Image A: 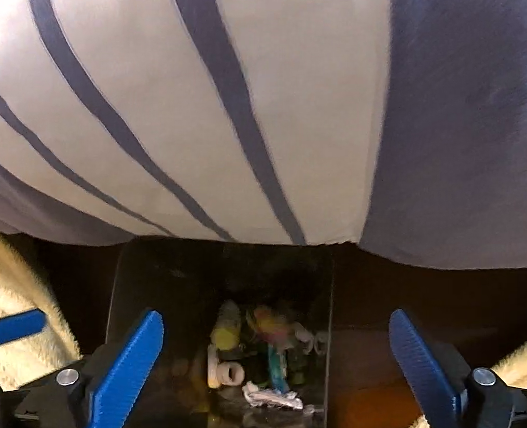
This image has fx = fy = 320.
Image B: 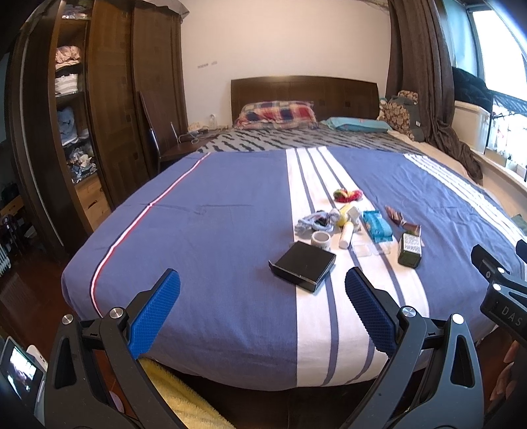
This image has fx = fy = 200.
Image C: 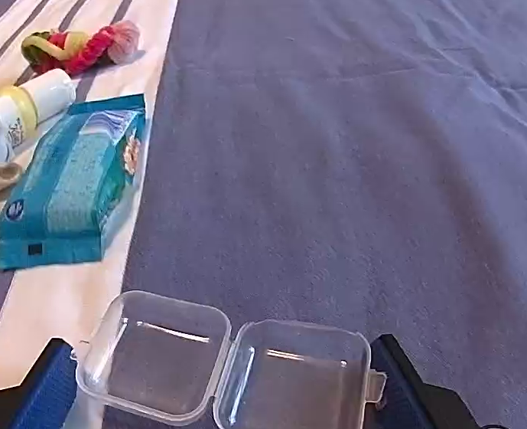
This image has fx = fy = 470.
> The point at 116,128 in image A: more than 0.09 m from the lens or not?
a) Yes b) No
a
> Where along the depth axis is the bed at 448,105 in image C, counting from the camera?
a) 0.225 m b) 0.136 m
a
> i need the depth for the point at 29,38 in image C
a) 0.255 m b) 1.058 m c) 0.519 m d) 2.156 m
a
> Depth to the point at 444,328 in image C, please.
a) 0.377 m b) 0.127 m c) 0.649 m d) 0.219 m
b
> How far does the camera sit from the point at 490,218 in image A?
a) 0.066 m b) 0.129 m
b
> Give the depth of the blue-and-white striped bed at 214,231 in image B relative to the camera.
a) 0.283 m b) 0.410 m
b
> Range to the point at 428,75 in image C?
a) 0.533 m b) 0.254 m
b
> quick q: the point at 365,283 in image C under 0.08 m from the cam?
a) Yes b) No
b
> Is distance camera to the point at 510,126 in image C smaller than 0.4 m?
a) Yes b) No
a
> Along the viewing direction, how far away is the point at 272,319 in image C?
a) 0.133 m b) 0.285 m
a
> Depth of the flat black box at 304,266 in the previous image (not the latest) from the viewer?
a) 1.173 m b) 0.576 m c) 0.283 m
c
